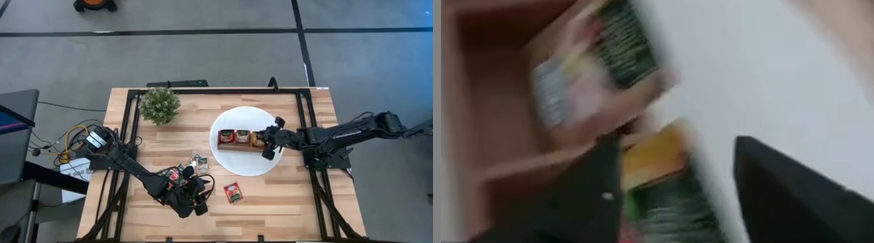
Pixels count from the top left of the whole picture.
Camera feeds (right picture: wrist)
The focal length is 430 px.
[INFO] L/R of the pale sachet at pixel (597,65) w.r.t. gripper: left
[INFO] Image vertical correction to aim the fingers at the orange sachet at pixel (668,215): down
